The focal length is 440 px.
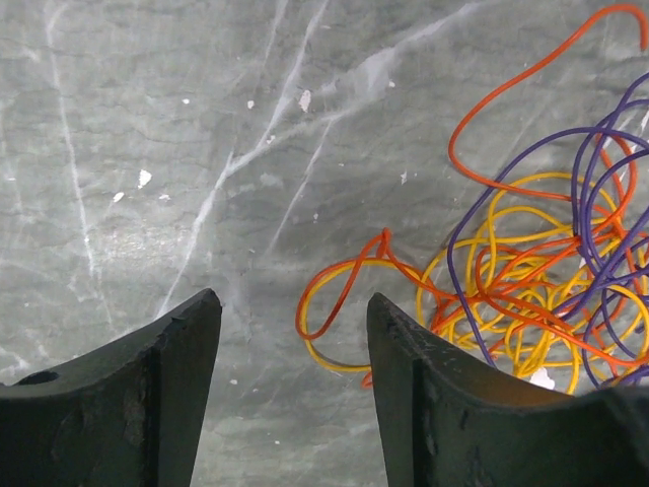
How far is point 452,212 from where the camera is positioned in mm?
184

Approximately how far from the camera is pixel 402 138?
17.0 cm

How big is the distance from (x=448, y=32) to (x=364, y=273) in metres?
0.098

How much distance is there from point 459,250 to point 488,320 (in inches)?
1.62

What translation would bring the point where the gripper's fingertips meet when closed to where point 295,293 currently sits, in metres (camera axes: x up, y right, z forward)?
(-0.003, -0.002, 0.042)

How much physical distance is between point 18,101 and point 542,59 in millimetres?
190

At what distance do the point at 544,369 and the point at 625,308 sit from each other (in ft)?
0.157

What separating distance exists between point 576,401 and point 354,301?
0.515ft

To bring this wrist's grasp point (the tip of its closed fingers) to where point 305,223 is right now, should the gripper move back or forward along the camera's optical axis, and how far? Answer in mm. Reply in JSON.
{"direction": "forward", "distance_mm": 30}

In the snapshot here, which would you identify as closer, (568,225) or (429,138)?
(429,138)

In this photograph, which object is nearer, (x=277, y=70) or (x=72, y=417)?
(x=72, y=417)

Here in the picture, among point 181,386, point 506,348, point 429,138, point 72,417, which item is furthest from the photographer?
point 506,348

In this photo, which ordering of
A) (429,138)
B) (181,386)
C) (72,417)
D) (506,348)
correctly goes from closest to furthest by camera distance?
(72,417), (181,386), (429,138), (506,348)

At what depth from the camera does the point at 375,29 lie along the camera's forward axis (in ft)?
0.506

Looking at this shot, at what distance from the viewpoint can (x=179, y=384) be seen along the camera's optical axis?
0.335 feet

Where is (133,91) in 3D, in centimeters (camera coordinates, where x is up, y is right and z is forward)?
(5.4, -6.8, 15.3)

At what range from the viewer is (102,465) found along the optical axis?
65 mm

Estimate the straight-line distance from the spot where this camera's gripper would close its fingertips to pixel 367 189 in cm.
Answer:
5.6

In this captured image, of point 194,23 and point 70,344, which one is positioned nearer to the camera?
point 194,23

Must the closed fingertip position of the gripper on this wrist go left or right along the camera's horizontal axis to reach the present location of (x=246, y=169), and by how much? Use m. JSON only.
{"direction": "left", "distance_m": 0.019}

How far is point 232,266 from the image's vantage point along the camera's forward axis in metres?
0.182

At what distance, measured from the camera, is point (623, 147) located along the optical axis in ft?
0.592

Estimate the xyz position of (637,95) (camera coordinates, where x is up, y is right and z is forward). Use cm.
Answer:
(5.8, 12.2, 17.4)

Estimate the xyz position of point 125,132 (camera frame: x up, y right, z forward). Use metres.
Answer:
(0.041, -0.073, 0.157)

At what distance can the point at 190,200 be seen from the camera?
170 millimetres

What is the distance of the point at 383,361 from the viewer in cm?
11.3

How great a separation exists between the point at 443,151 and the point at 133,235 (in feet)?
0.419
